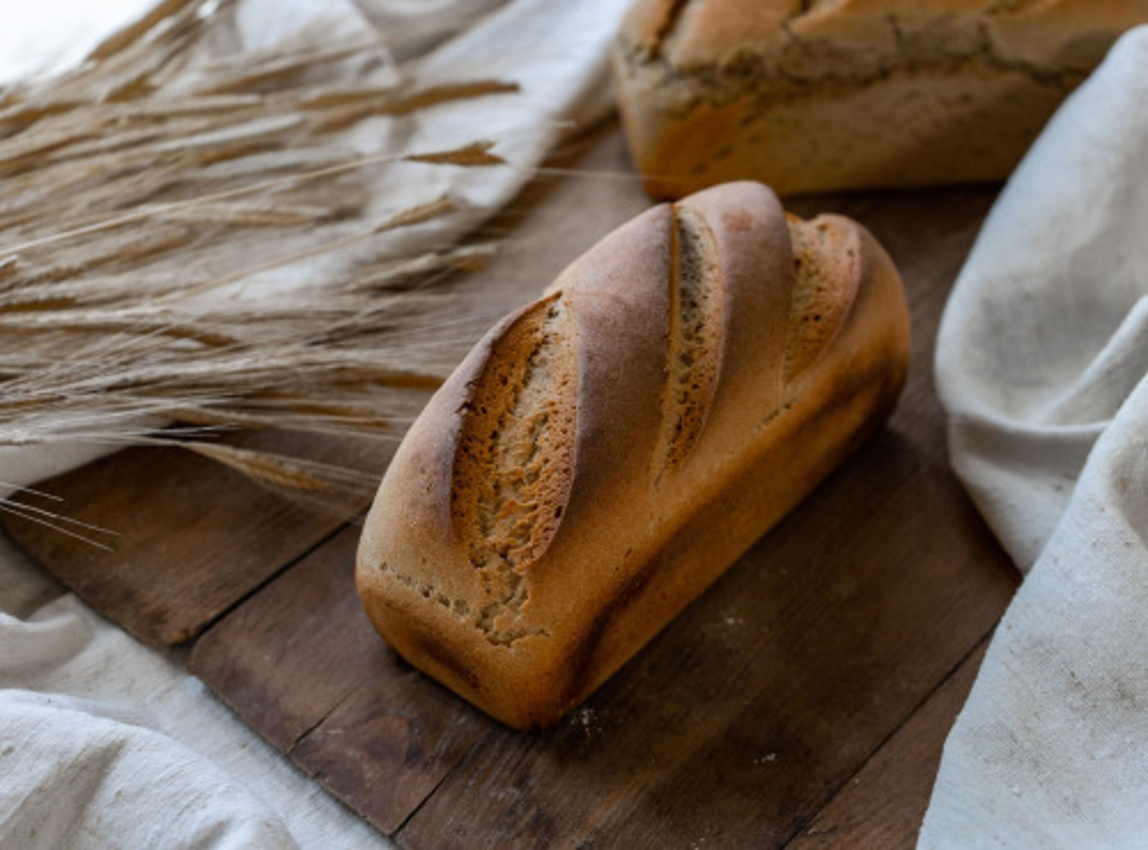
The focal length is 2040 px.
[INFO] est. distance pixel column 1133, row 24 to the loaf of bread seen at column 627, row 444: 28.9 centimeters.
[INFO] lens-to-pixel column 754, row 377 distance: 61.9 centimeters.
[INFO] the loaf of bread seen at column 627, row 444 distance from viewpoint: 58.5 centimeters.
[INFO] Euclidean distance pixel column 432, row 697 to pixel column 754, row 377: 13.8 centimeters.
